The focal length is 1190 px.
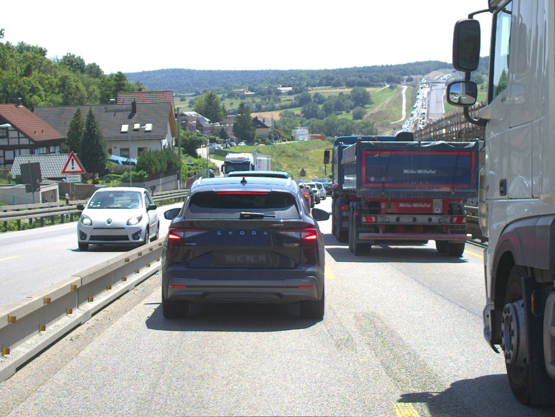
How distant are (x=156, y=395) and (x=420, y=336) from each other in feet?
13.7

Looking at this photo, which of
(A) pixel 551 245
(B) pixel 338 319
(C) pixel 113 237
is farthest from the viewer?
(C) pixel 113 237

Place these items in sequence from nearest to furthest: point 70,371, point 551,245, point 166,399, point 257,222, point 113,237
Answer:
1. point 551,245
2. point 166,399
3. point 70,371
4. point 257,222
5. point 113,237

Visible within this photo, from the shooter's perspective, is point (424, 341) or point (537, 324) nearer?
point (537, 324)

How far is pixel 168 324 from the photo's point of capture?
12941mm

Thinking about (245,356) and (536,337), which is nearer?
(536,337)

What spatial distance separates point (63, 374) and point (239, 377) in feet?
4.72

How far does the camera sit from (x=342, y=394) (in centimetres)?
868

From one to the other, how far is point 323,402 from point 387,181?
53.1ft

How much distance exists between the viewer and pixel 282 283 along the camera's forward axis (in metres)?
12.3

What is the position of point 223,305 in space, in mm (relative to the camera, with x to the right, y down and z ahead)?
(-568, 1005, 12435)

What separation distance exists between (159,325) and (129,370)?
125 inches

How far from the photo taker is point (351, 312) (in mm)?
14357

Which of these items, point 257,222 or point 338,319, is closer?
point 257,222

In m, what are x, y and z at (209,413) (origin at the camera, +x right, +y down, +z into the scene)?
(-0.45, 1.36, 7.96)

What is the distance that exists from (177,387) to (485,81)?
3247 mm

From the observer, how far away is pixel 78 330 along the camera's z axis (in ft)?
39.9

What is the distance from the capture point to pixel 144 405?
818 cm

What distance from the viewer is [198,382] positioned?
922 centimetres

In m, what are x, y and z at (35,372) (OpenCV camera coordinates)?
(-1.97, 1.33, 9.69)

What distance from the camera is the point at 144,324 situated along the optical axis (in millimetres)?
12902

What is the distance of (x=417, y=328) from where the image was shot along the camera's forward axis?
12.8 m

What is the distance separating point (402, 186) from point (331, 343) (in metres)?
12.9
